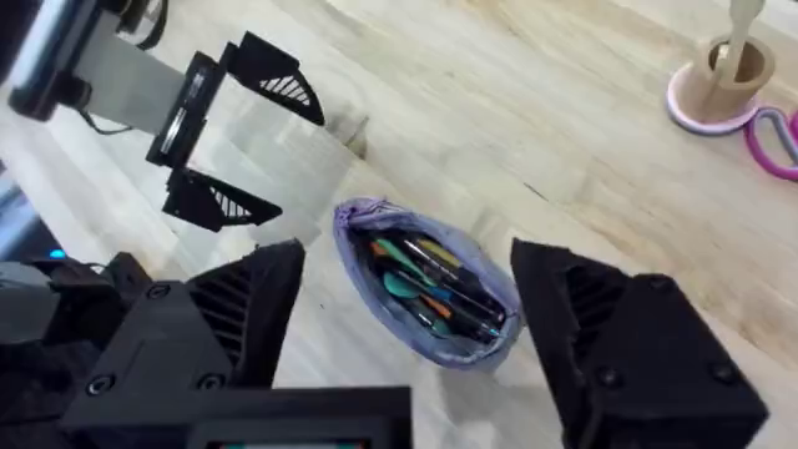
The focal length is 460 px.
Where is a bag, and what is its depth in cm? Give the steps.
Position in the image: (367, 213)
Edges: (347, 201), (504, 359)
Span in the image = √((504 − 347)² + (359 − 201)²) = 223 px
Actual span ≈ 21.8 cm
Depth = focal length × actual span ÷ span in the image = 460 × 21.8 ÷ 223 = 45.0 cm
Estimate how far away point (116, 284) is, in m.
0.575
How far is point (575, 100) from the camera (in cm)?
49.4
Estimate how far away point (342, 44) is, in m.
0.600
